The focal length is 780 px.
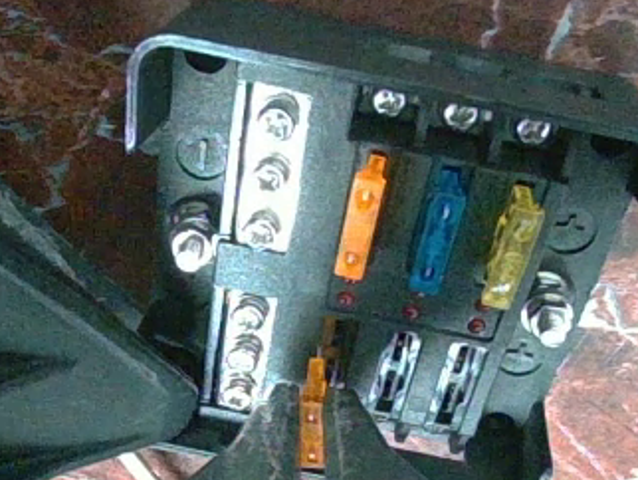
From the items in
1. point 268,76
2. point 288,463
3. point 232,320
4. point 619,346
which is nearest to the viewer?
point 288,463

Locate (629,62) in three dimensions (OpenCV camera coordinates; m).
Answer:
(0.056, -0.032, 0.143)

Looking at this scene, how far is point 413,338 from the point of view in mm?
144

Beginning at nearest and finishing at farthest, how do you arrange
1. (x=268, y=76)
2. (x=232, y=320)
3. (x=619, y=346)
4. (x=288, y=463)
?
(x=288, y=463)
(x=268, y=76)
(x=232, y=320)
(x=619, y=346)

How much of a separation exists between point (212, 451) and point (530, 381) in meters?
0.065

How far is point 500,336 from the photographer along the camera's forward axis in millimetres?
141

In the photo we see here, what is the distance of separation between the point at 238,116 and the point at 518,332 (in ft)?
0.211

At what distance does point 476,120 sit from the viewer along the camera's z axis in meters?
0.127

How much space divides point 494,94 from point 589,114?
0.015 meters

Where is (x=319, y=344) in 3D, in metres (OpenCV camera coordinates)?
(0.000, 0.020, 0.148)

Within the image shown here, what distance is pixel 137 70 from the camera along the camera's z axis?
0.121 metres

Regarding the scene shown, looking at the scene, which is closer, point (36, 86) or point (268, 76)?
point (268, 76)

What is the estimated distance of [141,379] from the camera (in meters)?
0.139

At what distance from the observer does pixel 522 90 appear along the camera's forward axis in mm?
123

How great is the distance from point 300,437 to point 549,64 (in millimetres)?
77

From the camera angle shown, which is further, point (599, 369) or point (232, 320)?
point (599, 369)

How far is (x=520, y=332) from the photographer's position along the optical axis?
0.145 meters

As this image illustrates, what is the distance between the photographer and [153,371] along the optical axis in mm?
139

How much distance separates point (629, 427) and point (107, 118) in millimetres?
137

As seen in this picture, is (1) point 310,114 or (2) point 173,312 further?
(2) point 173,312

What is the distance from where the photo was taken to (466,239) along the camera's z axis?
136mm

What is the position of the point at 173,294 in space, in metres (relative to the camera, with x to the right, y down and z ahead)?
(-0.029, 0.011, 0.156)

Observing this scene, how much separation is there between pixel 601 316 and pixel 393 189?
0.215 ft
